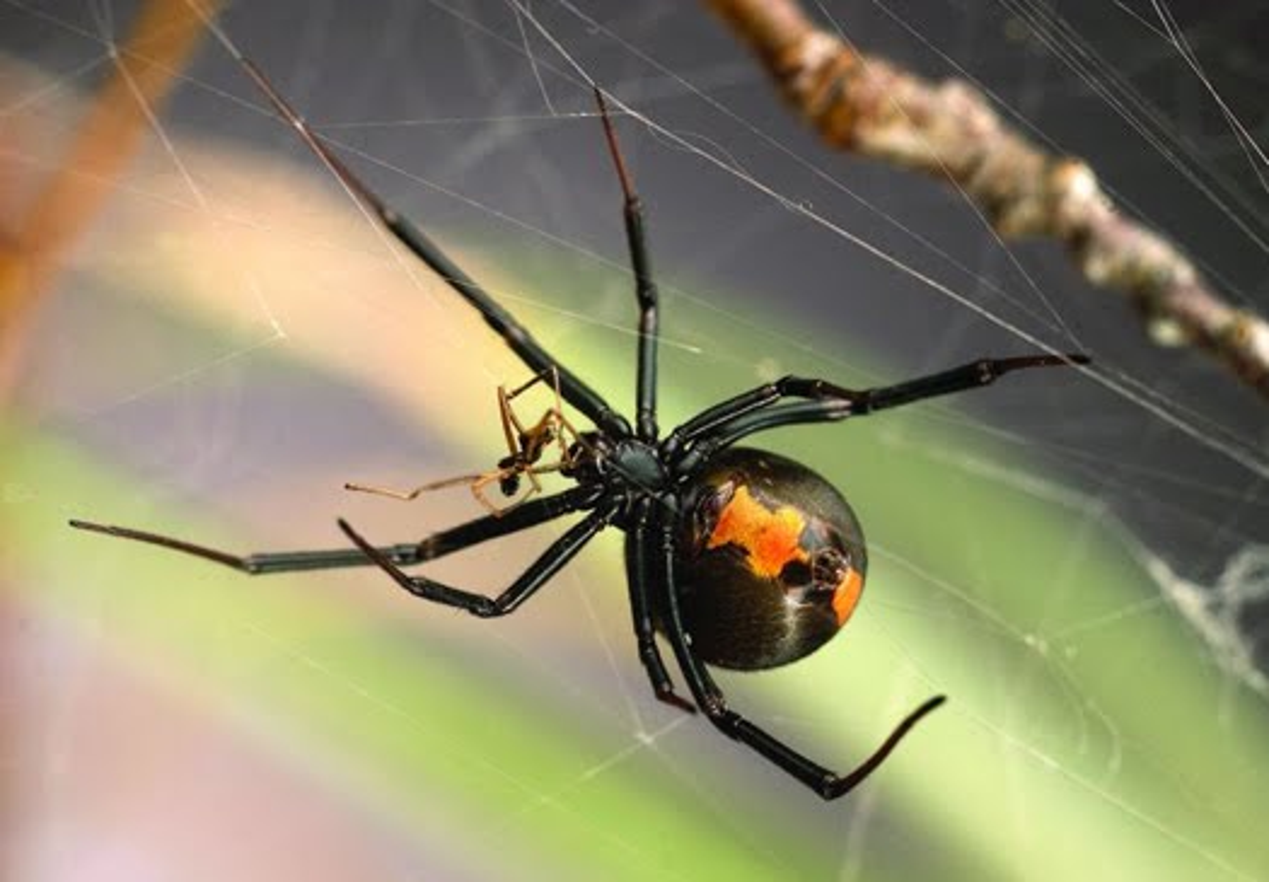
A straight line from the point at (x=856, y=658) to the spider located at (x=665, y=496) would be 2.0 centimetres long.
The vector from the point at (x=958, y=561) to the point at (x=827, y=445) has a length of 0.8 centimetres.
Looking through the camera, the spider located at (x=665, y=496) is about 7.4 centimetres away.
